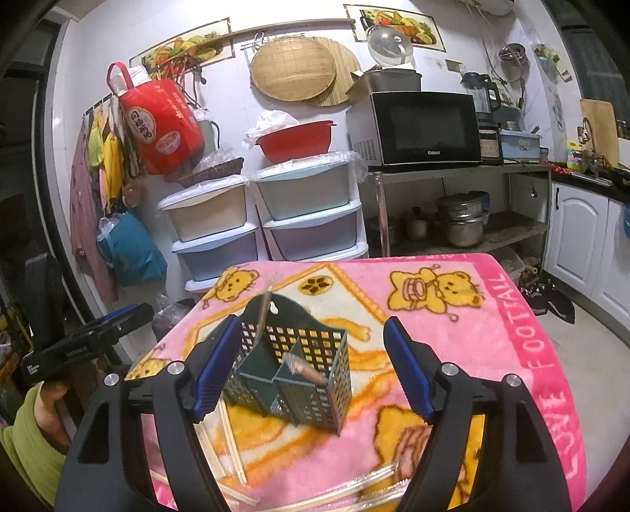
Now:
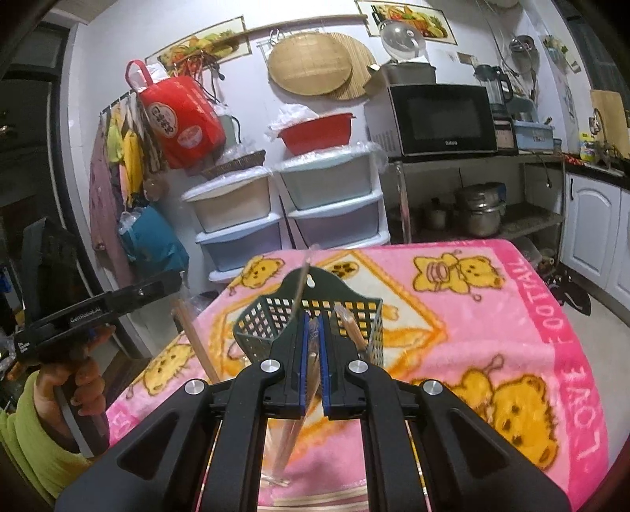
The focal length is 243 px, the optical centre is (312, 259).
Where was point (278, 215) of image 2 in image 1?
[254, 225]
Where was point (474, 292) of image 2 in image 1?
[451, 312]
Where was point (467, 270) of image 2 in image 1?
[445, 287]
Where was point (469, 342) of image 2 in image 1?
hidden
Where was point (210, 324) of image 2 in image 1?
[182, 339]
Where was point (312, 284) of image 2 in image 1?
[275, 311]
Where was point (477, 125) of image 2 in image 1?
[461, 135]
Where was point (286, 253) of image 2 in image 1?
[261, 264]
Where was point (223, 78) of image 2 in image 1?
[204, 81]
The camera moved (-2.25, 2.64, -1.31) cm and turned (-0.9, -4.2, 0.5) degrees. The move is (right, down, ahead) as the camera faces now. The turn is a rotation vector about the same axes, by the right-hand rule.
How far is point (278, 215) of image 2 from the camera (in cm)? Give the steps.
In image 1: (254, 225)
Lens distortion: small
Without the rotation = (254, 225) rotated by (0.9, 4.2, -0.5) degrees = (272, 222)
Disparity in y = 222 − 215 = 7 px, too small to triangulate
Depth by eye ≈ 83.6 cm
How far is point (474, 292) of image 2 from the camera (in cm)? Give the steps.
In image 1: (451, 312)
Lens distortion: too large to triangulate
Depth by eye ≈ 38.8 cm
